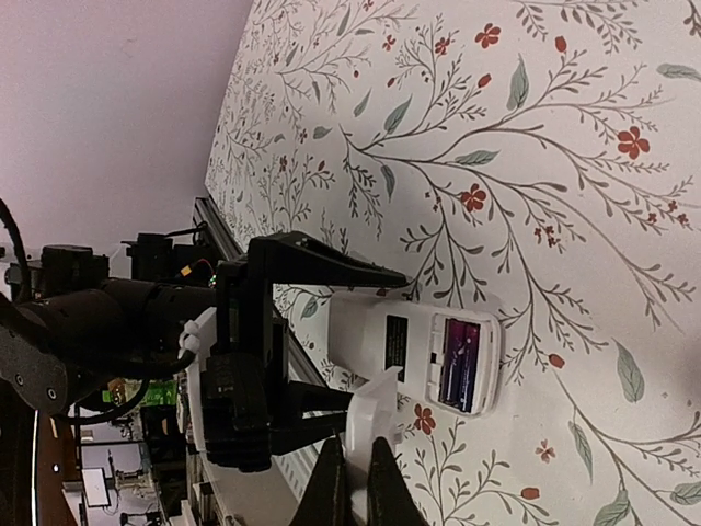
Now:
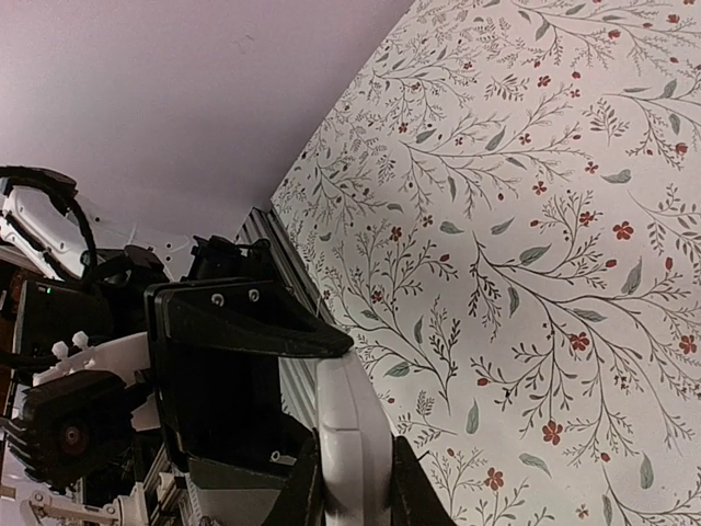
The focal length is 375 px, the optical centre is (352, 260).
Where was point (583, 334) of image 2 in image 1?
[475, 187]
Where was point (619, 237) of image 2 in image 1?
[485, 45]
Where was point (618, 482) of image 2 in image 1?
[586, 397]
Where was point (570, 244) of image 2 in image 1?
[431, 84]
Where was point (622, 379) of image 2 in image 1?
[547, 231]
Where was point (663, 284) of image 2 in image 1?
[562, 73]
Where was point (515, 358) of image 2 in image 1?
[406, 251]
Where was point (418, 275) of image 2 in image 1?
[305, 196]
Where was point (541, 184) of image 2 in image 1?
[390, 38]
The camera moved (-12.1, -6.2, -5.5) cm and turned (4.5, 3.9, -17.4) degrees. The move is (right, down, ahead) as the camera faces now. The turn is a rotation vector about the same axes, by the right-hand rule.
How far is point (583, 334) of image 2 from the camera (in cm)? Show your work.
Match in image 1: (475, 187)
Lens distortion: too large to triangulate
Depth ≈ 24.8 cm
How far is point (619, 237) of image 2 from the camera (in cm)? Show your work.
Match in image 1: (485, 45)
Lens distortion: too large to triangulate
Depth ≈ 24.7 cm
